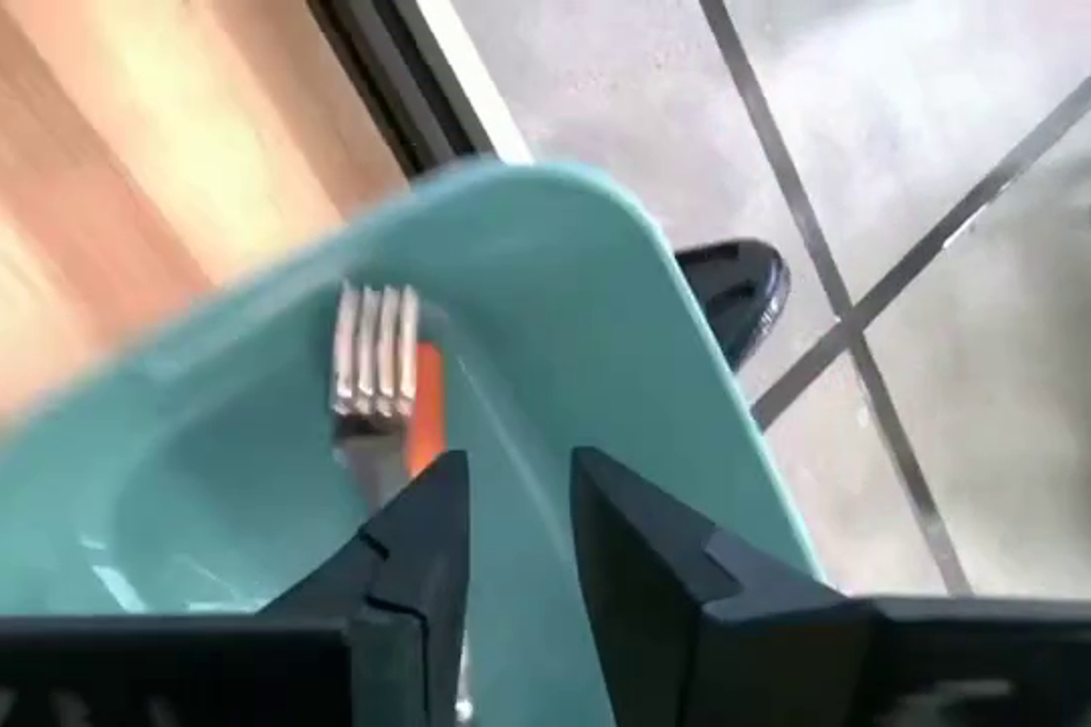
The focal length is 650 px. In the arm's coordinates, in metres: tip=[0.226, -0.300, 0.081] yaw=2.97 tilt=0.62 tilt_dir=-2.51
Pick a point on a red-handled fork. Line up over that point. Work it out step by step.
Red-handled fork: pixel (392, 384)
Going straight down, the gripper lands at: (384, 451)
Offset right in the image ≈ -0.001 m
Offset up in the image ≈ 0.017 m
Image right, in the arm's axes = (cos(yaw), sin(yaw)) = (cos(2.97), sin(2.97)) = (-0.985, 0.171)
Image up, in the arm's axes = (-sin(yaw), cos(yaw)) = (-0.171, -0.985)
Move = offset right × image right + offset up × image up = -0.001 × (-0.985, 0.171) + 0.017 × (-0.171, -0.985) = (-0.002, -0.017) m
Target = tip + move = (0.226, -0.300) + (-0.002, -0.017) = (0.224, -0.317) m
Length of the move = √((-0.002)² + (-0.017)²) = 0.017 m
Already lined up (within 0.02 m)? 0.017 < 0.02, so yes
